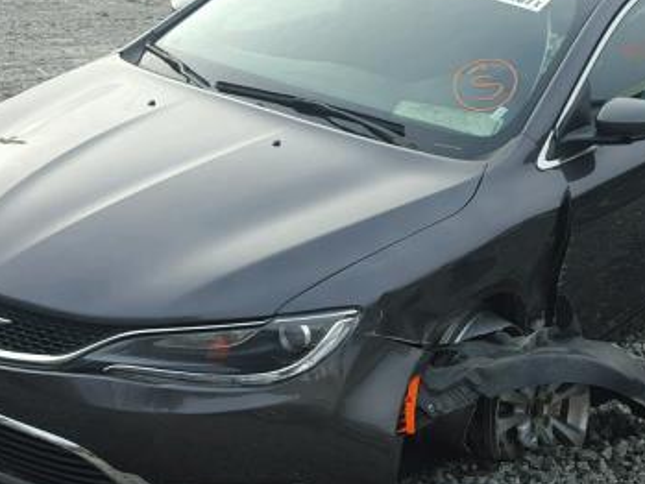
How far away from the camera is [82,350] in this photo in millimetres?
2901

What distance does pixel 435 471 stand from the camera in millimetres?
3591

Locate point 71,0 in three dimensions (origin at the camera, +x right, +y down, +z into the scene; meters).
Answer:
(-3.19, -3.07, 14.87)

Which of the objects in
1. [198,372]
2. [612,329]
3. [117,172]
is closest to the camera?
[198,372]

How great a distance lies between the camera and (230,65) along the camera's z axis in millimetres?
4243

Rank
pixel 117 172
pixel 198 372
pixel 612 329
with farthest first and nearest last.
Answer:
pixel 612 329 > pixel 117 172 > pixel 198 372

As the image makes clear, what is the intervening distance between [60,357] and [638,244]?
223cm

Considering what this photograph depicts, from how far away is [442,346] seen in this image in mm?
3243

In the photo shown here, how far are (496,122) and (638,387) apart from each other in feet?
3.20

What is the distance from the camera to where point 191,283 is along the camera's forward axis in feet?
9.71

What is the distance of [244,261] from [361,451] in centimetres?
59

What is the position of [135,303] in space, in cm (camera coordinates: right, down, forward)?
(-47, 15, 292)

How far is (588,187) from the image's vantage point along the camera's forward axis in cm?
379

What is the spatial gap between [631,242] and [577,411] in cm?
71

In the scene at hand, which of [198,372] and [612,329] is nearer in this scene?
[198,372]

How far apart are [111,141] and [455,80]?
3.81ft

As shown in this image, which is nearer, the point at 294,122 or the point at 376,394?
the point at 376,394

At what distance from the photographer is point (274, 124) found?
3775 mm

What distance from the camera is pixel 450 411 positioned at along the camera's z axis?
10.6 ft

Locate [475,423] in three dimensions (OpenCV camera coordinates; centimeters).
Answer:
(47, 56, 354)

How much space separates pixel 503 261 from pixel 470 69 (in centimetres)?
82

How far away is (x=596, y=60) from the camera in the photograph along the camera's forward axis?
13.0 ft
